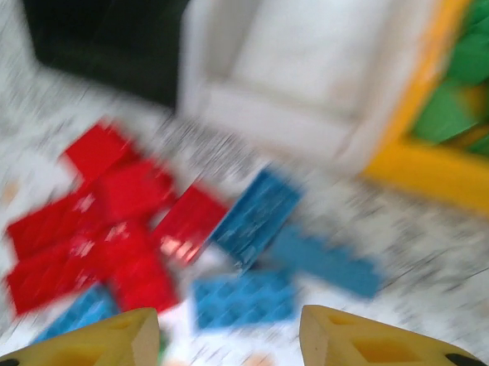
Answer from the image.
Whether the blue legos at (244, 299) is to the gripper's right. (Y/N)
Y
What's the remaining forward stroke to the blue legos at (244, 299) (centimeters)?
8.1 cm forward.
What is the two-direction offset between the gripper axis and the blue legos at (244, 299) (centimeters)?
1.1 cm right; 6.6 cm down.
